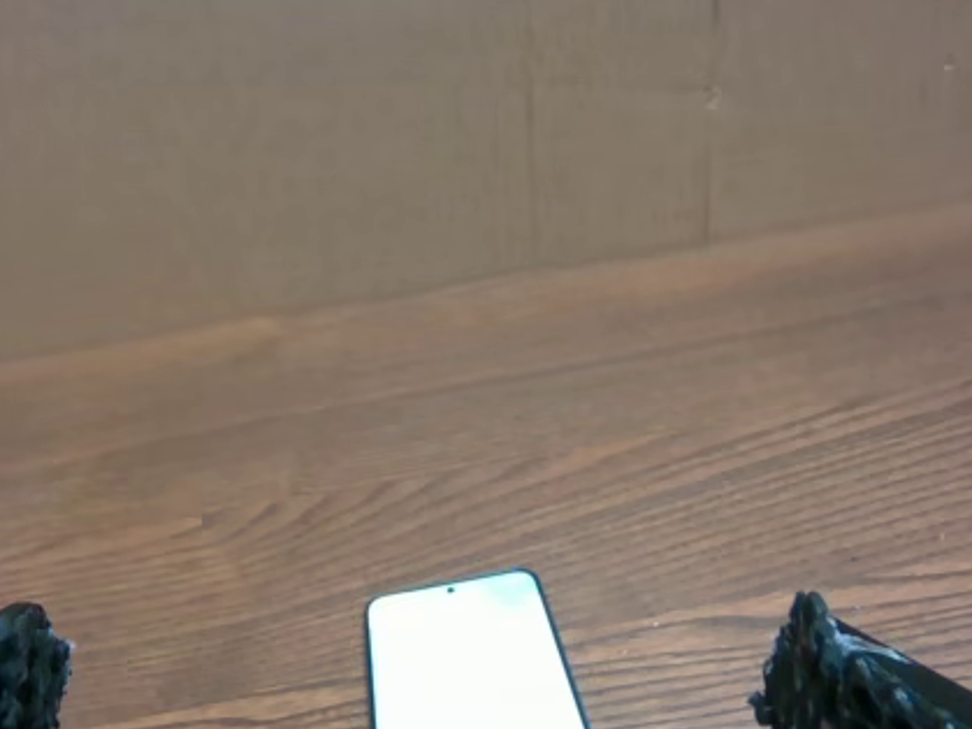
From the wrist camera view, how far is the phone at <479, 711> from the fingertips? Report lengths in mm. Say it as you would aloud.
One hundred ninety-seven millimetres
